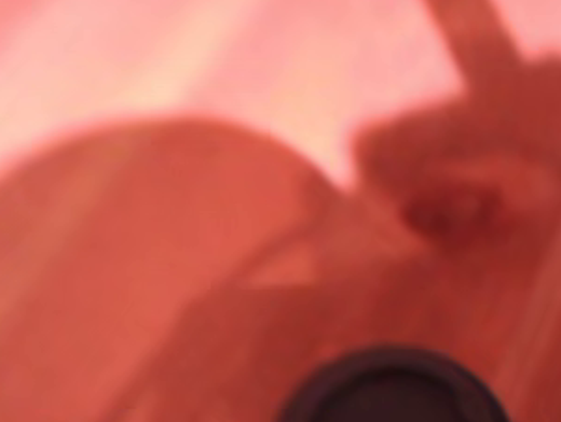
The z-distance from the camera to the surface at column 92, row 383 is 17 cm.
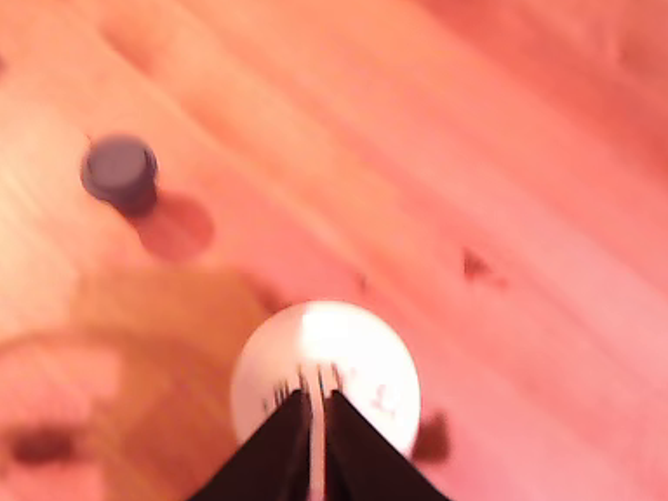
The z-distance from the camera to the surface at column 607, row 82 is 44 cm.
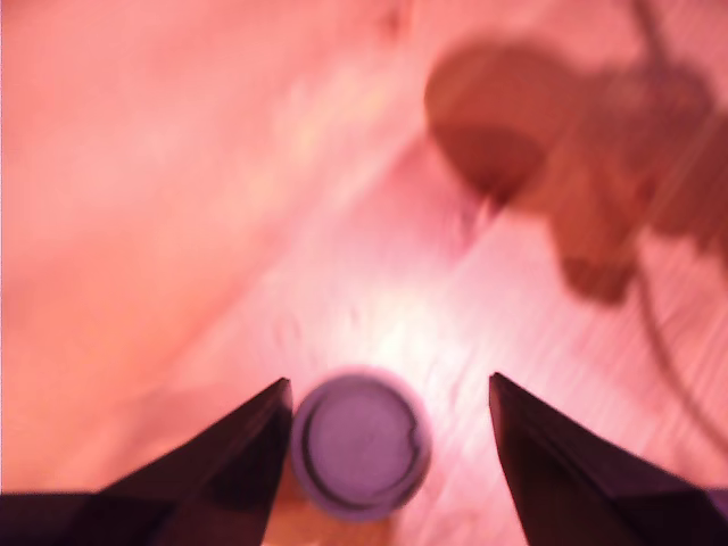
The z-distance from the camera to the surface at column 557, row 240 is 21 cm.
